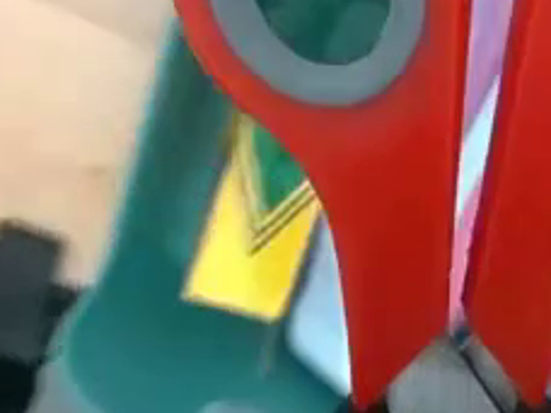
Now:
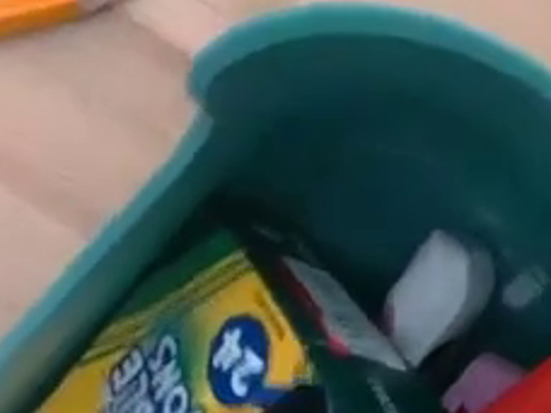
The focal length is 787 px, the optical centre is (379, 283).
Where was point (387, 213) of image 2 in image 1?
out of view
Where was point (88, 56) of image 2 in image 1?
out of view
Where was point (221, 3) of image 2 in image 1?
out of view
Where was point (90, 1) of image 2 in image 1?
out of view
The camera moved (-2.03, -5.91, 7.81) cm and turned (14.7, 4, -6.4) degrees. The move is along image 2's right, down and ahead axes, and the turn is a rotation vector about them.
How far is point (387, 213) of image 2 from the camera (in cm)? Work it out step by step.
Match in image 1: out of view, so can't triangulate
Estimated depth ≈ 15.4 cm
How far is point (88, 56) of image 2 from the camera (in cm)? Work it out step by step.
Match in image 1: out of view, so can't triangulate
Estimated depth ≈ 16.4 cm
